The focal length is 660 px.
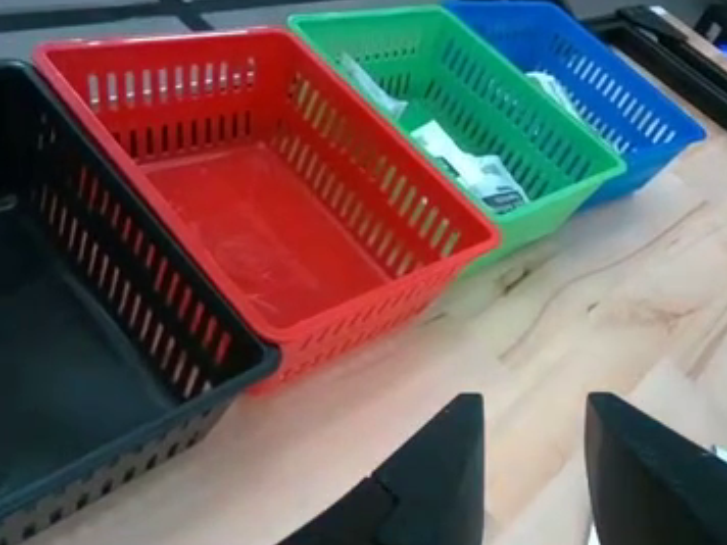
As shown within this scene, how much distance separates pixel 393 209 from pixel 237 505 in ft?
0.462

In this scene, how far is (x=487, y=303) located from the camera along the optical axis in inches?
12.57

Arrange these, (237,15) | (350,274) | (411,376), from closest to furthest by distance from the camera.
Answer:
(411,376) → (350,274) → (237,15)

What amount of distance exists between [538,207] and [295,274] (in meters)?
0.110

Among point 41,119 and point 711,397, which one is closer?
point 41,119

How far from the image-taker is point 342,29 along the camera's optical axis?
35.5cm

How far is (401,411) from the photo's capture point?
10.33 inches

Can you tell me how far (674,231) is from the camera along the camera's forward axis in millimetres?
415

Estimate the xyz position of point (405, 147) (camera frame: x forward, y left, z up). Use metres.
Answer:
(0.287, -0.019, 0.053)

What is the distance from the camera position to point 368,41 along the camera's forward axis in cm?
37.1

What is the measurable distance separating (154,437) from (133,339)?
0.078 meters

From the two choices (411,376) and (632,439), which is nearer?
(632,439)

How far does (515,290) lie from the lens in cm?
33.1

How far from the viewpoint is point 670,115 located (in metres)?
0.408

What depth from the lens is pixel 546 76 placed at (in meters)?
0.451

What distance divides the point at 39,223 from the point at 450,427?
232 millimetres

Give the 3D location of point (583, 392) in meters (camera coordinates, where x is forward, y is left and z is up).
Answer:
(0.295, -0.102, -0.056)

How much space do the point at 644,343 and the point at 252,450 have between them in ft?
0.685

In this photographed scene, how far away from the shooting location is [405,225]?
0.971 ft

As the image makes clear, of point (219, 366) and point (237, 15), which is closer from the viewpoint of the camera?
point (219, 366)

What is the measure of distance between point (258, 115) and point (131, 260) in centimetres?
12.7

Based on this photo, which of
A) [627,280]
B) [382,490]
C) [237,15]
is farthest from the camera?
[237,15]

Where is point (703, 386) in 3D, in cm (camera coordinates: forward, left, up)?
(31.9, -17.7, -5.9)
